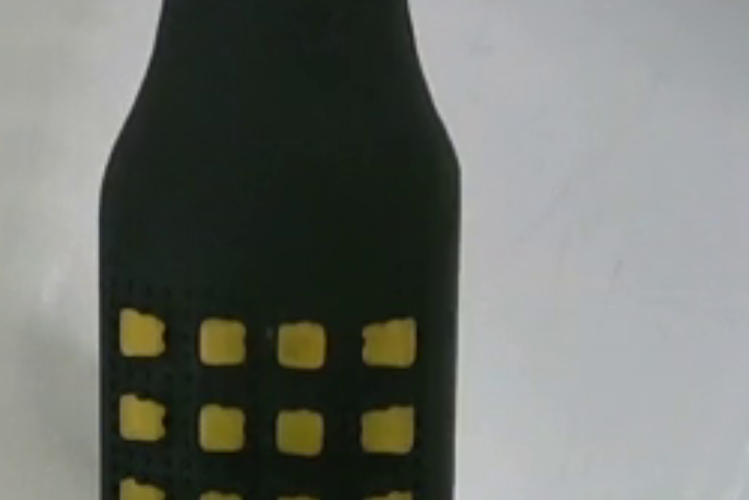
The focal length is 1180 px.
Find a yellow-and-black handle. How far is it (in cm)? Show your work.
Location: (280, 184)
Endpoints: (103, 263), (456, 263)
Size in the image = 456 − 103 = 353 px
Real size ≈ 2.3 cm
Distance from the camera = focal length × real size / size in the image = 1180 × 2.3 / 353 = 7.7 cm
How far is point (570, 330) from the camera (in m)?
0.201
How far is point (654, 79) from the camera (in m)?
0.195
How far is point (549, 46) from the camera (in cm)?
20.0
